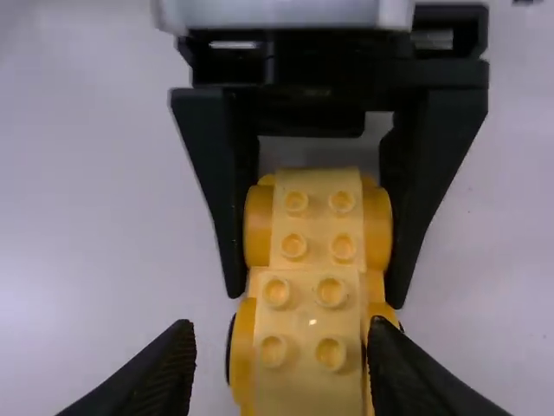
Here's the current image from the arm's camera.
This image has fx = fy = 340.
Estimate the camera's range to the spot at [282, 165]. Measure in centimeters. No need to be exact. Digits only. 18
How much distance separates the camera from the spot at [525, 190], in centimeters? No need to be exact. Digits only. 16
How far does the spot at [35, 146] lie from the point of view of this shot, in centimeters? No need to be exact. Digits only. 20
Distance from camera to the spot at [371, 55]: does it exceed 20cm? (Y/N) N
